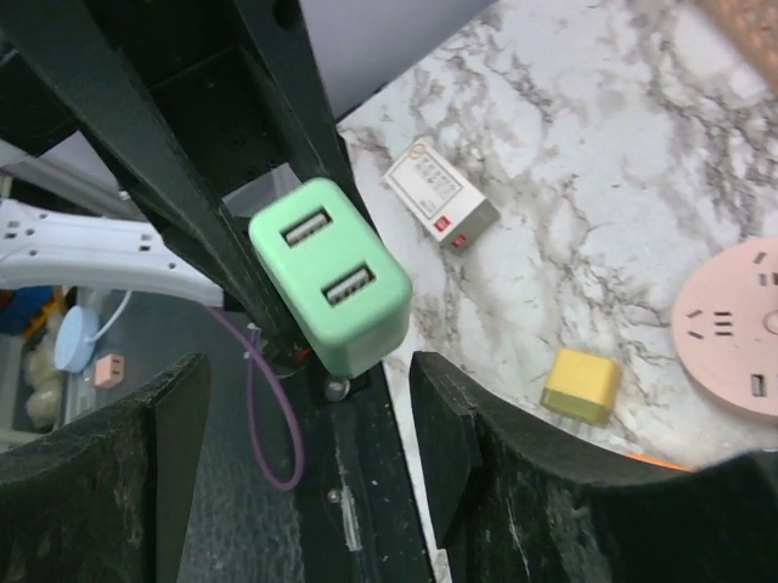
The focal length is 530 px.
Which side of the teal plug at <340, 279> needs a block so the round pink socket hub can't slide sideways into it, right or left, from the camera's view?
Right
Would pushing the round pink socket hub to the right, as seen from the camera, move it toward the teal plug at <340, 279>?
No
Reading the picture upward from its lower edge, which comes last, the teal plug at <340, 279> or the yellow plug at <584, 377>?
The teal plug
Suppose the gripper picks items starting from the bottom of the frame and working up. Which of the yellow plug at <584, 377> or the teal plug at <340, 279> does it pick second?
The teal plug
